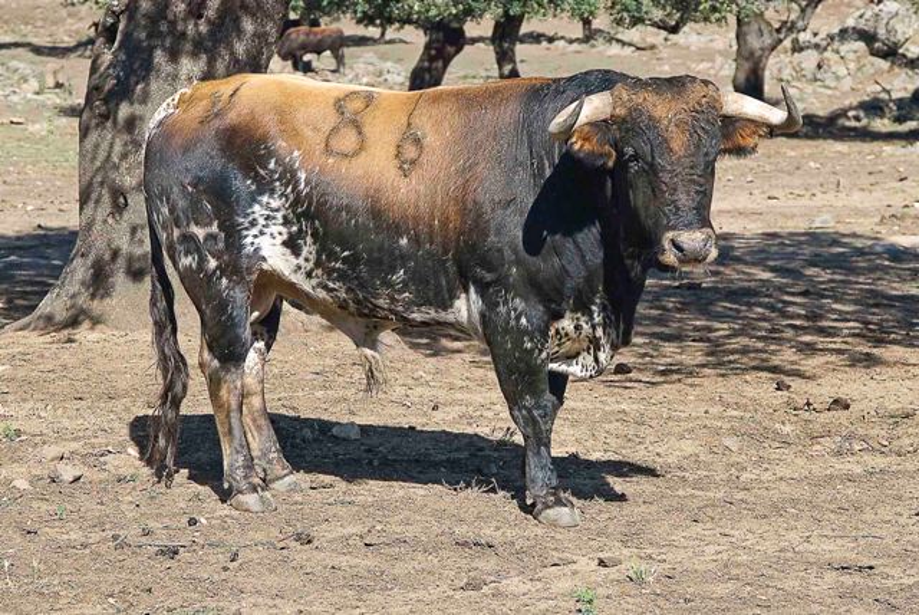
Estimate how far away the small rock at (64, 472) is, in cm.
1257.8
